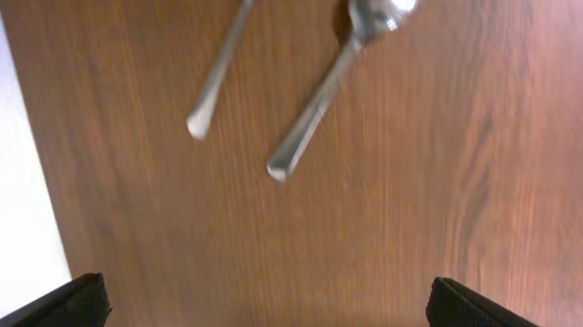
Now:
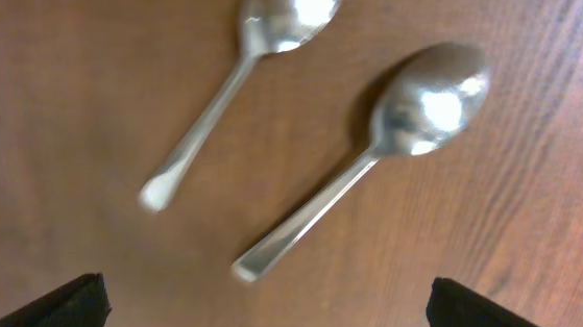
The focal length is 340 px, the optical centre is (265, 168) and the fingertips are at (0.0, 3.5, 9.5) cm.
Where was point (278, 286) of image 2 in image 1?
[305, 177]
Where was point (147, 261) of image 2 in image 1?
[199, 184]
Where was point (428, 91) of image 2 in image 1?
out of view
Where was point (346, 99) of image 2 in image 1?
[328, 4]
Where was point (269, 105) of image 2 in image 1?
[271, 27]
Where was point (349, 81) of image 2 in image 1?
out of view
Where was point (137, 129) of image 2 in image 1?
[175, 74]
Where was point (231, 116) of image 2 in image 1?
[243, 42]
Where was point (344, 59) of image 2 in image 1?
out of view
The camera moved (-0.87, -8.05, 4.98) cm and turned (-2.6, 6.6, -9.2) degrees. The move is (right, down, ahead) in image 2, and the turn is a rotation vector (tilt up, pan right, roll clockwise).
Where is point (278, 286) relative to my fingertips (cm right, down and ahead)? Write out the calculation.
Same point in image 1: (305, 177)
Lens distortion: small
Corrected for the turn = (305, 177) rotated by (2.6, -6.6, 9.2) degrees = (265, 165)
Parallax in y = 165 - 286 = -121 px
Pixels from centre = 165 - 168 = -3 px
Depth = (focal length * move down - pixels from centre * move ahead) / parallax = (340 * (-8.05) - (-3) * 4.98) / (-121) = (-2737 - (-14.94)) / (-121) = -2722.06 / (-121) = 22.5 cm
Right of the camera = (x - centre x) * depth / focal length = (278 - 265) * 22.5 / 340 = 0.9 cm
Down from the camera = (y - centre y) * depth / focal length = (286 - 168) * 22.5 / 340 = 7.8 cm
From the fingertips = (right, down, depth) - fingertips = (0.9, 7.8, 22.5) - (0.0, 3.5, 9.5) = (0.9, 4.3, 13.0) cm
Is that point where the fingertips would close? no
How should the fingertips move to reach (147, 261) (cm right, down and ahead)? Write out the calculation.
Same point in image 1: (199, 184)
Lens distortion: small
Corrected for the turn = (199, 184) rotated by (2.6, -6.6, 9.2) degrees = (157, 155)
Parallax in y = 155 - 261 = -106 px
Pixels from centre = 155 - 168 = -13 px
Depth = (focal length * move down - pixels from centre * move ahead) / parallax = (340 * (-8.05) - (-13) * 4.98) / (-106) = (-2737 - (-64.74)) / (-106) = -2672.26 / (-106) = 25.2 cm
Right of the camera = (x - centre x) * depth / focal length = (147 - 265) * 25.2 / 340 = -8.7 cm
Down from the camera = (y - centre y) * depth / focal length = (261 - 168) * 25.2 / 340 = 6.9 cm
From the fingertips = (right, down, depth) - fingertips = (-8.7, 6.9, 25.2) - (0.0, 3.5, 9.5) = (-8.7, 3.4, 15.7) cm
Is that point where the fingertips would close? no
